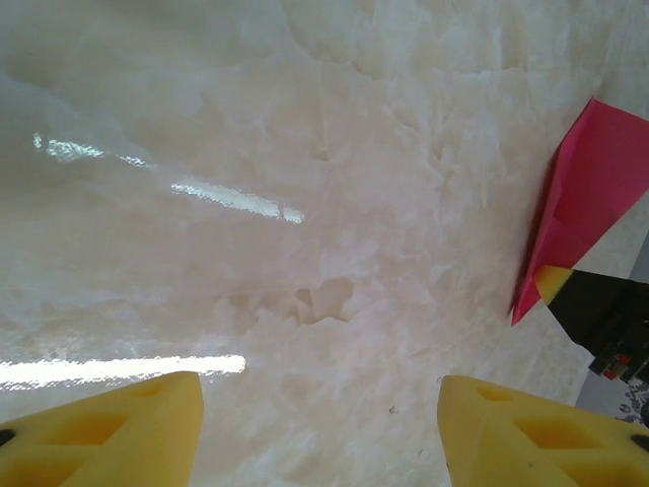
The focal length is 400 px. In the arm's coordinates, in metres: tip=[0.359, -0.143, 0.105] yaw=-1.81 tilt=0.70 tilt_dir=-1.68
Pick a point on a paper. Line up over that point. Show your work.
Paper: at (600, 177)
Going straight down, the gripper lands at: (175, 268)
Error right in the picture ≈ 0.332 m
Error up in the picture ≈ 0.004 m
Picture right, in the arm's axes = (cos(yaw), sin(yaw)) = (cos(-1.81), sin(-1.81)) = (-0.237, -0.972)
Picture up, in the arm's axes = (-sin(yaw), cos(yaw)) = (0.972, -0.237)
Move = error right × picture right + error up × picture up = 0.332 × (-0.237, -0.972) + 0.004 × (0.972, -0.237) = (-0.075, -0.324) m
Target = tip + move = (0.359, -0.143) + (-0.075, -0.324) = (0.284, -0.467) m
Distance to move = √((-0.075)² + (-0.324)²) = 0.333 m
Lined up already (within 0.02 m)? 0.333 ≥ 0.02, so no
